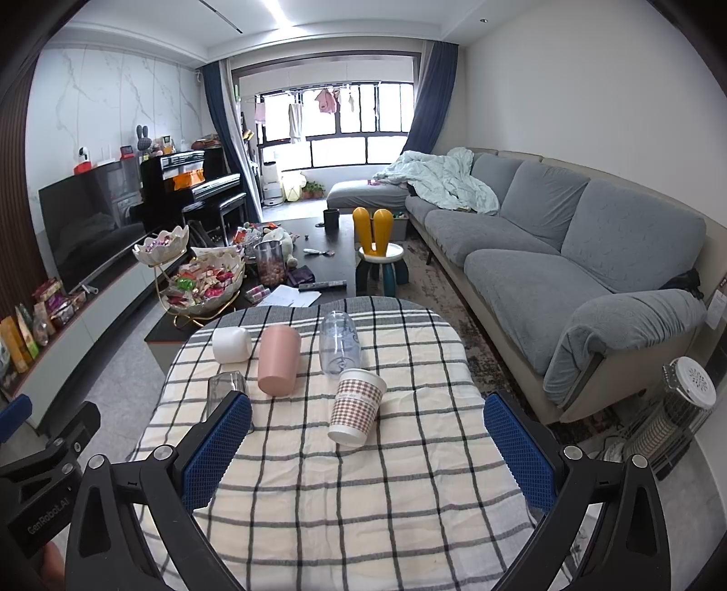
Prompt: Looking at this photo, would you say pixel (269, 167) is nearer to the camera than pixel (294, 506)? Reply YES or NO.
Response: NO.

Prompt: Camera-wise, pixel (383, 535) or pixel (415, 469), which is closer? Answer in a sentence.
Response: Pixel (383, 535) is nearer the lens.

Prompt: Next, the distance between pixel (294, 506) and pixel (269, 167). No need to be exact. Tell me briefly.
Response: Straight line: 494 cm.

Prompt: Which would the camera see as farther away: pixel (488, 263) or pixel (224, 113)? Tell me briefly.
Response: Probably pixel (224, 113).

